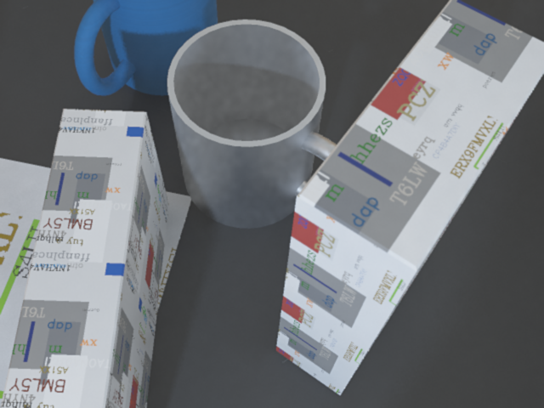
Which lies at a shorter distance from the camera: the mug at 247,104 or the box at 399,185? the box
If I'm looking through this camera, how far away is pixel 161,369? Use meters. 0.336 meters
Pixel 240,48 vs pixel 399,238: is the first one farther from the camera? yes
